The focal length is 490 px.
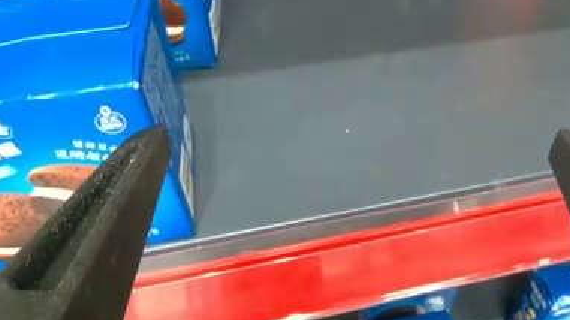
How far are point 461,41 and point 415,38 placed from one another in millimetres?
30

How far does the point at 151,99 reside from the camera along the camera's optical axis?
6.86 inches

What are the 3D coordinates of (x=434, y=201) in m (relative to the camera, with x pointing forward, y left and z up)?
(0.221, -0.069, -0.019)

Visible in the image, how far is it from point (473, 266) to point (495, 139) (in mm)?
67

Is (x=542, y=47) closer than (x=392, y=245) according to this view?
No

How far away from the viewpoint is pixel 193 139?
0.857ft

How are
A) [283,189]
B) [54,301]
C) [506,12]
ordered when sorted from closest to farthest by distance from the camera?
1. [54,301]
2. [283,189]
3. [506,12]

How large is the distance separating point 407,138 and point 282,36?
12.0 cm

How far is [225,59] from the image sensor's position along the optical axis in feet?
1.020

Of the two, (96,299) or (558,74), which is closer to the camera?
(96,299)

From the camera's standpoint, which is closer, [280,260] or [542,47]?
[280,260]

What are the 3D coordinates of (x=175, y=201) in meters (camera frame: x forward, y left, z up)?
(0.201, 0.044, -0.017)

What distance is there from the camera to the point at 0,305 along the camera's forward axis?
2.96 inches

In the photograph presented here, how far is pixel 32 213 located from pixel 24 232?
1.3 cm

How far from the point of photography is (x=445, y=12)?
0.334m

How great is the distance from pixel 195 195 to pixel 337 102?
0.097 metres

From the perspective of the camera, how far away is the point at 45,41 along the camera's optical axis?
0.178m

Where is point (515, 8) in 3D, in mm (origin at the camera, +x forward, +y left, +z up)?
(335, -163, 107)

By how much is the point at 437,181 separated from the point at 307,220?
2.61 inches

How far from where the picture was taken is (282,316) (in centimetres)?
22.9

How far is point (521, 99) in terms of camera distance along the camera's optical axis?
0.269m

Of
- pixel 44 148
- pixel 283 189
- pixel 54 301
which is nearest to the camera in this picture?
pixel 54 301

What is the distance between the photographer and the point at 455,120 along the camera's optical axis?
25.9cm
